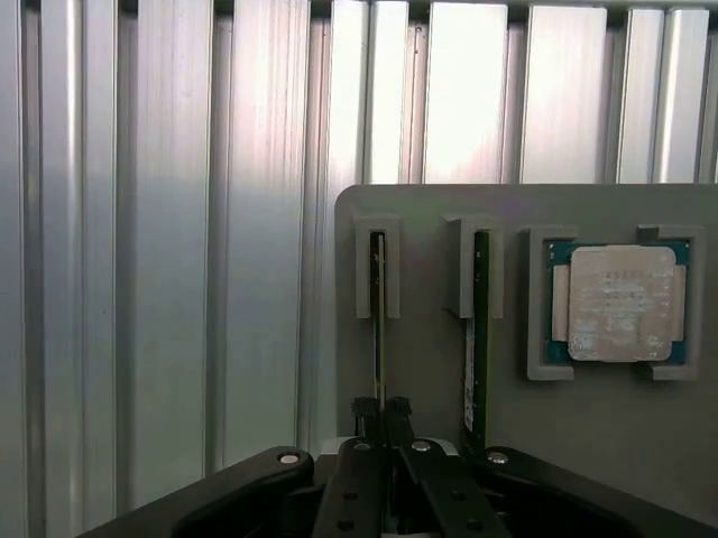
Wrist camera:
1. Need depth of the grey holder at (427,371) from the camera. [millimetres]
The grey holder at (427,371) sits about 176 millimetres away.
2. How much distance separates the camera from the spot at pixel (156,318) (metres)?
The spot at pixel (156,318) sits about 0.189 metres away.
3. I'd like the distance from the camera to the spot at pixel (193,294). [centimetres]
18.8 centimetres from the camera.
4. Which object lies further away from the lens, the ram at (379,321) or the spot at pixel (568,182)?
The spot at pixel (568,182) is further away.
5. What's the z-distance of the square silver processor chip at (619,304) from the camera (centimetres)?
It's 16.0 centimetres away.
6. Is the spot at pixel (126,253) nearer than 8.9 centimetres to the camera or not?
Nope.
